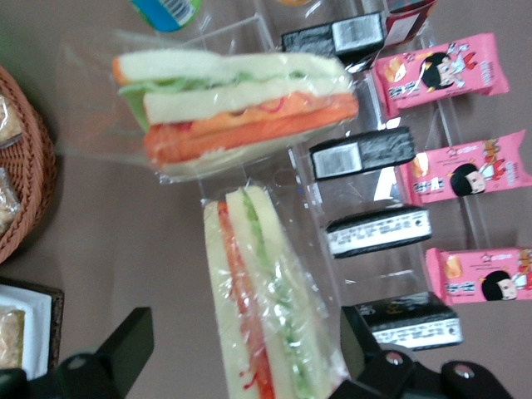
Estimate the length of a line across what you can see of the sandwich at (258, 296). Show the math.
Physical size ≈ 5.4 cm
Edges: (214, 304), (312, 288)
Size in the image = sqrt((312 - 214)^2 + (304 - 288)^2) = 99 px
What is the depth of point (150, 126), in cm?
14.1
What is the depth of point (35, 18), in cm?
41.2
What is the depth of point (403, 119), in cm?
35.6
